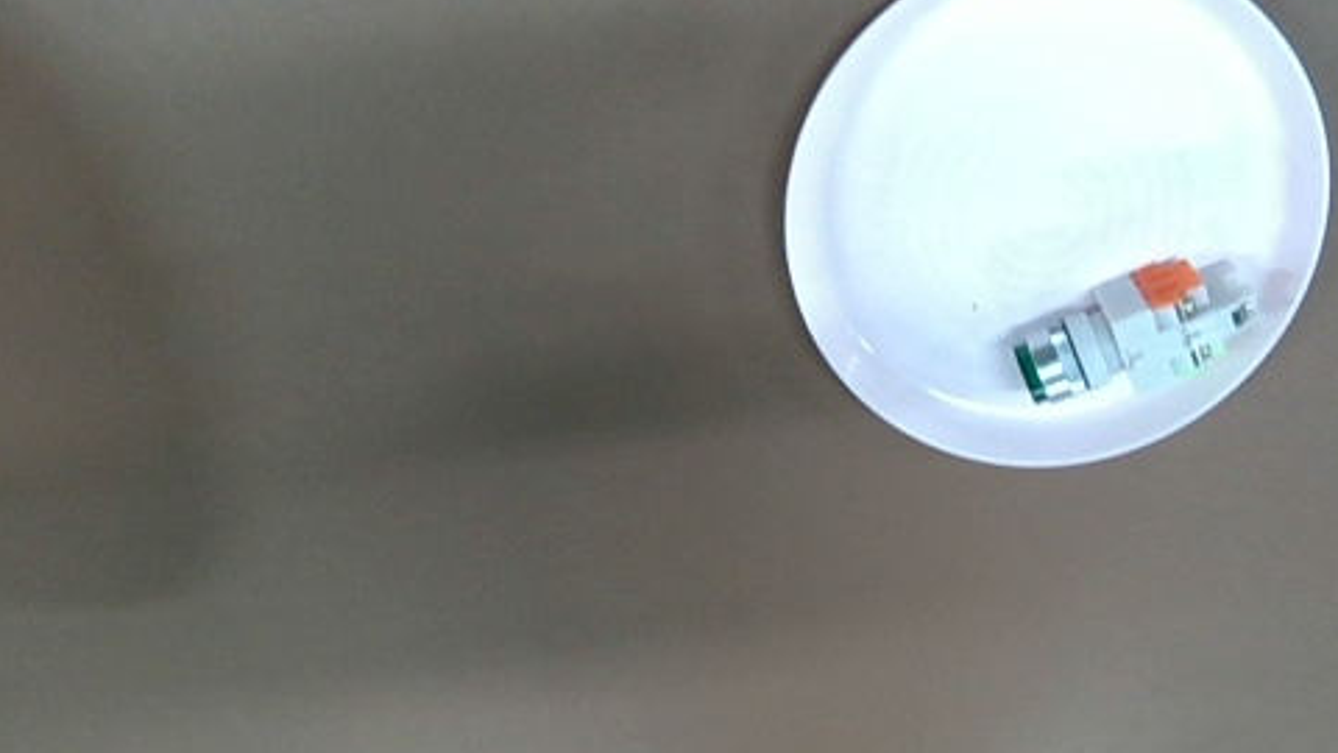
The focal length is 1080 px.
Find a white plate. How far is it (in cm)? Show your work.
Location: (1074, 110)
Endpoints: (787, 202), (1328, 202)
Apparent size = 1328 - 787 = 541 px
True size ~ 18.5 cm
Distance from the camera = focal length * true size / apparent size = 1080 * 18.5 / 541 = 36.9 cm
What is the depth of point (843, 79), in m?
0.36
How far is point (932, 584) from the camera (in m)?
0.46
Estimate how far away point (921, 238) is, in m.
0.39
